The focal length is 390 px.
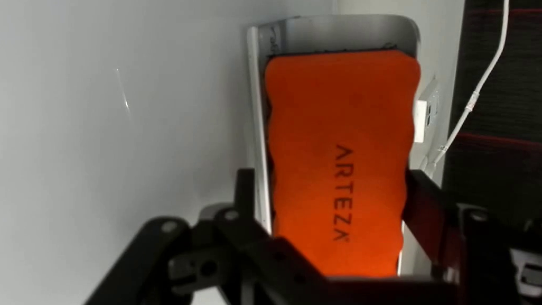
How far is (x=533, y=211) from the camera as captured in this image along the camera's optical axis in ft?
3.569

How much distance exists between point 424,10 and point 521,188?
0.774 m

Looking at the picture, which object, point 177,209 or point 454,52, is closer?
point 177,209

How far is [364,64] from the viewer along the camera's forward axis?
0.461 ft

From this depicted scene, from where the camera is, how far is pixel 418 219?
14.8cm

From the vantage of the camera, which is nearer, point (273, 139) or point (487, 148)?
point (273, 139)

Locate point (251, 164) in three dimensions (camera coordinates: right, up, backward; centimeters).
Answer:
(-0.9, -0.6, -18.6)

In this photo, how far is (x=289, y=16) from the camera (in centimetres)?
19.5

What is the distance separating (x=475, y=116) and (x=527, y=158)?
16.8cm

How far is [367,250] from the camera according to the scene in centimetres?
16.7

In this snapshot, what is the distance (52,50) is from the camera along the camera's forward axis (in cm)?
9.8

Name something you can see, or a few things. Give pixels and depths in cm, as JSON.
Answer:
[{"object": "orange-red whiteboard eraser", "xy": [342, 109], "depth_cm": 14.5}, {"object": "narrow metal tray", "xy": [352, 33], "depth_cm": 16.2}]

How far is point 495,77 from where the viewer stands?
99.4 centimetres

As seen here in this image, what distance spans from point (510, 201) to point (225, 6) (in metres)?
1.186

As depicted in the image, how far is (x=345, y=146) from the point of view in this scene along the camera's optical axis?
151 mm

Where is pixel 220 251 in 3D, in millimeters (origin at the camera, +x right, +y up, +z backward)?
(-15, -30, -116)

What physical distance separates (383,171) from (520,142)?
1.065 metres

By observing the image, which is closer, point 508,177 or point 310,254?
point 310,254
